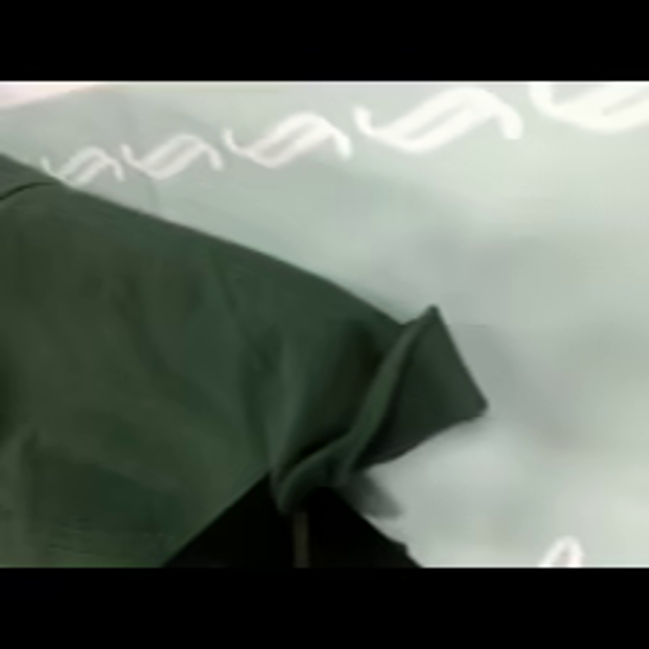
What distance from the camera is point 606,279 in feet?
0.426

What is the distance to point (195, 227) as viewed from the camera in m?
0.184

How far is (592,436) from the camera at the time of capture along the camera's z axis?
14.4cm

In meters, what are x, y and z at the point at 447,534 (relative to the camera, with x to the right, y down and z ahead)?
(0.043, 0.046, 0.174)

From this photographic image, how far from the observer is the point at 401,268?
0.153m

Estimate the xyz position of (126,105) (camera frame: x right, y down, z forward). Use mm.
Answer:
(-42, -69, 181)

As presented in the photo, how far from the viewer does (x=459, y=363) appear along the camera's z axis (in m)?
0.154

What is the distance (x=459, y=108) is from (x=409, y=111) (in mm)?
11

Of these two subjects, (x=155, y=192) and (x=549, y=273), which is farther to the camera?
(x=155, y=192)

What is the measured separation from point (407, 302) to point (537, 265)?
1.22 inches

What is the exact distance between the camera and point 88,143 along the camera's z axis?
0.638 ft

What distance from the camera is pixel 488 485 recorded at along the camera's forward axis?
163 mm

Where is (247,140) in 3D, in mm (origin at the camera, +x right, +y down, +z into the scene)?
(-8, -54, 163)

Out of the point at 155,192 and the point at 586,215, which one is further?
the point at 155,192

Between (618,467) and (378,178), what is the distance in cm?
8.2

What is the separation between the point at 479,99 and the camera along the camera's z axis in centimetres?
13.0

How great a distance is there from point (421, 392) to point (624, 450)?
0.144ft

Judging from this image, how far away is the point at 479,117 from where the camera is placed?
131 millimetres

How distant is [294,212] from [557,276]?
6.3 centimetres
